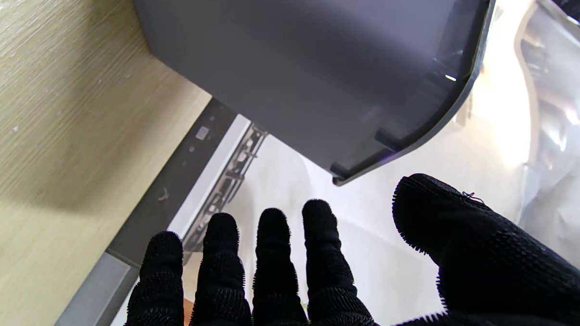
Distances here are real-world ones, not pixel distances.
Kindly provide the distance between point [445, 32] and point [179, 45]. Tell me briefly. Straight-line distance, point [445, 32] to point [179, 45]: 21 cm.
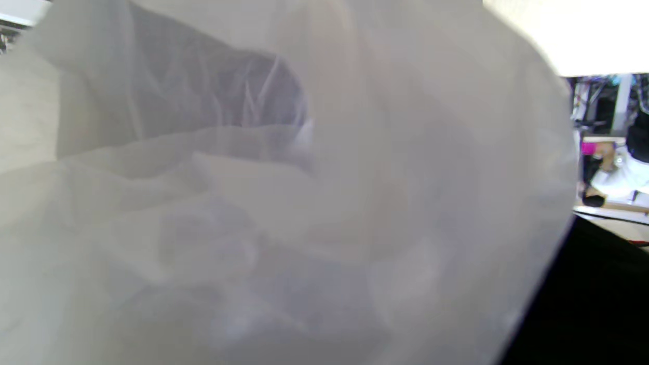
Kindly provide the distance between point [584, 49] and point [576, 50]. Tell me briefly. Straight-line distance, point [584, 49] to point [576, 50]: 1 cm.
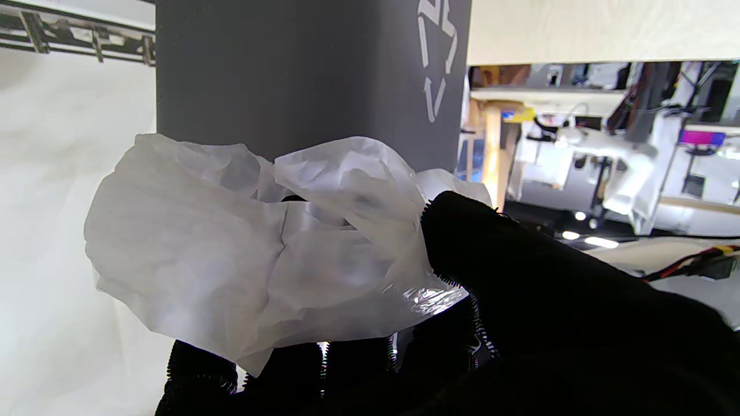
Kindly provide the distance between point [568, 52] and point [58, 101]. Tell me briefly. Straight-line distance, point [568, 52] to point [58, 101]: 90 cm.
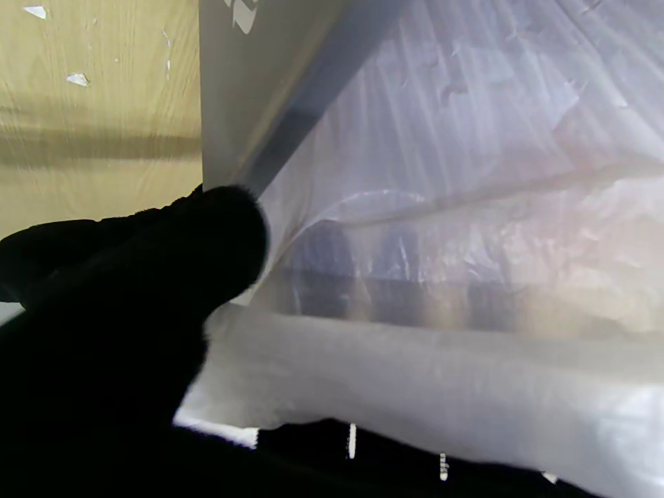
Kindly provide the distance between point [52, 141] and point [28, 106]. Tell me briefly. Straight-line distance, point [52, 141] to point [28, 106]: 7 cm.
